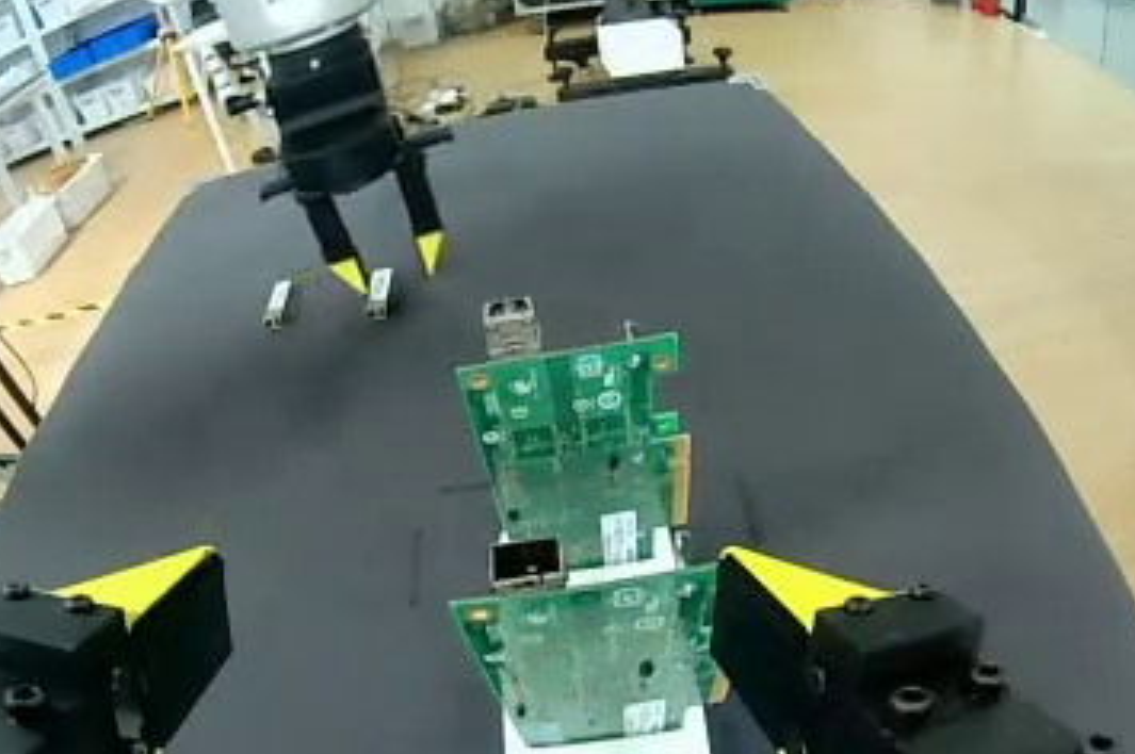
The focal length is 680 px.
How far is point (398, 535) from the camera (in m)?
0.327
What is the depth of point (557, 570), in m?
0.134
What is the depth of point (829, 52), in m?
2.689
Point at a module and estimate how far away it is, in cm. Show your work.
Position in the image: (589, 464)
Edge pixels: (489, 472), (688, 441)
Span in pixels = √((688 − 489)² + (472 − 441)²) = 201 px
Real span ≈ 6.7 cm
Depth = focal length × real span / span in pixels = 680 × 6.7 / 201 = 22.7 cm
